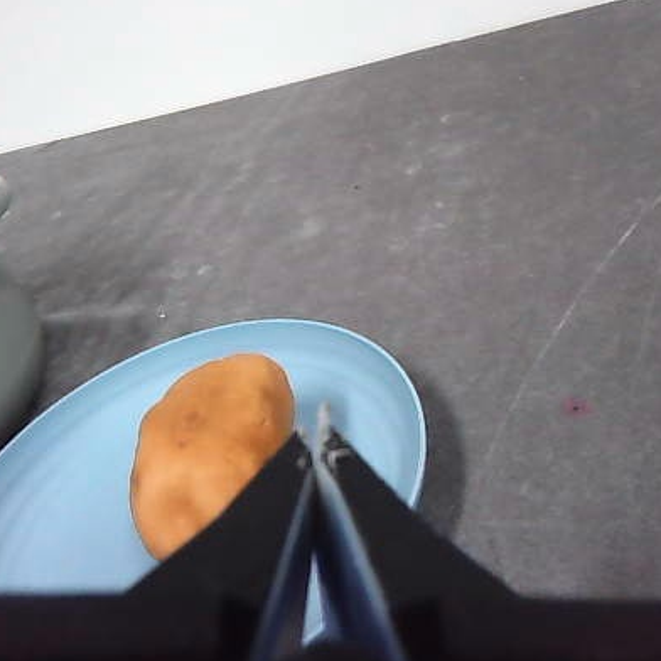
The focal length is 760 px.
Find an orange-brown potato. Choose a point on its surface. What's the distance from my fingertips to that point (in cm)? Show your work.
Where the fingertips would meet: pixel (316, 447), depth: about 13.4 cm
Orange-brown potato: pixel (223, 417), depth: about 26.9 cm
Ahead = object depth - fingertip depth = 26.9 - 13.4 = 13.5 cm
Right of the fingertips: about -3.3 cm
Down from the fingertips: about 1.5 cm
Total distance = sqrt(ahead^2 + right^2 + down^2) = sqrt(13.5^2 + (-3.3)^2 + 1.5^2) = 14.0 cm
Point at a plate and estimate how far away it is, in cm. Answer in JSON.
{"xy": [42, 523], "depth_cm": 32.1}
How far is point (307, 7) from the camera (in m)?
0.753
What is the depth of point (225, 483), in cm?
25.0
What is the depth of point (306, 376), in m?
0.352
